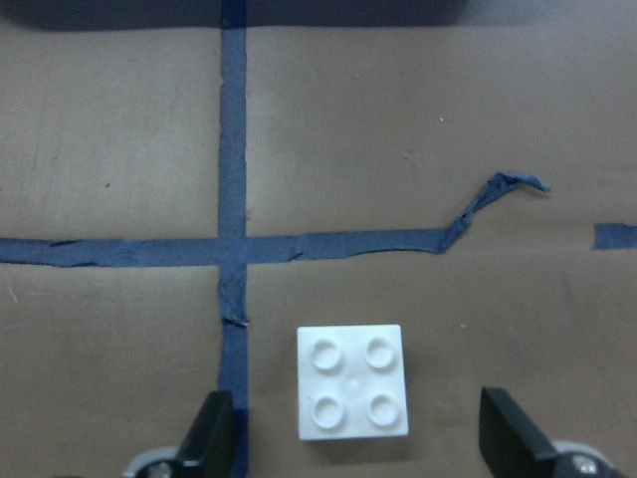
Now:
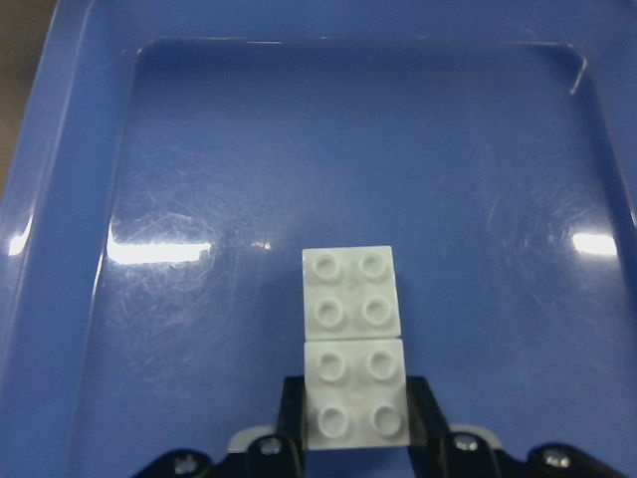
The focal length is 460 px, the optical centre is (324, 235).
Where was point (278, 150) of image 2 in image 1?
out of view
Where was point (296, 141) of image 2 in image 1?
out of view
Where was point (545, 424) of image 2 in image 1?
out of view
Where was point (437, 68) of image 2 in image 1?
out of view
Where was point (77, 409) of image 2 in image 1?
out of view
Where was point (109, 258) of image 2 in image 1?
out of view
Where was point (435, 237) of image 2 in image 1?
out of view
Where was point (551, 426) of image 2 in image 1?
out of view
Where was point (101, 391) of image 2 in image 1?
out of view
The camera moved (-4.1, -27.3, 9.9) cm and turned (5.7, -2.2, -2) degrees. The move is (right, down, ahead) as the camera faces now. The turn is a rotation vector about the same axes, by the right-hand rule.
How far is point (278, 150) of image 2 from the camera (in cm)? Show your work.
Same point in image 1: out of view, so can't triangulate
Depth ≈ 20.1 cm
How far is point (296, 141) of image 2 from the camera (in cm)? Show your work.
Same point in image 1: out of view, so can't triangulate
Depth ≈ 20.3 cm
